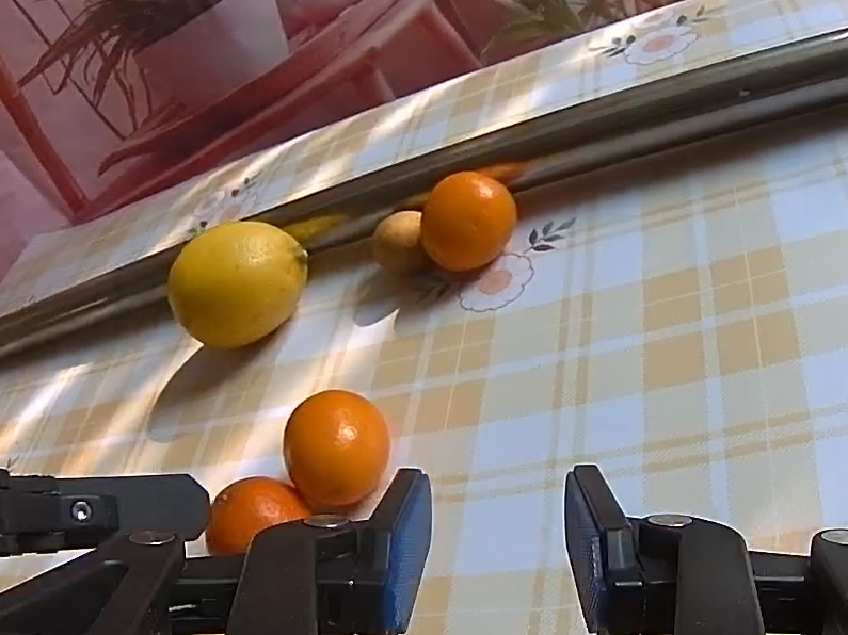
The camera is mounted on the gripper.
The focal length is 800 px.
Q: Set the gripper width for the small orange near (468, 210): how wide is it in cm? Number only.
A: 3.4
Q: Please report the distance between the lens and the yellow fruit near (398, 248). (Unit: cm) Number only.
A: 31.3
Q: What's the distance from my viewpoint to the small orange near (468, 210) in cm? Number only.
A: 29.4
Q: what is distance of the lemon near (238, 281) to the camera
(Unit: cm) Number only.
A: 31.3
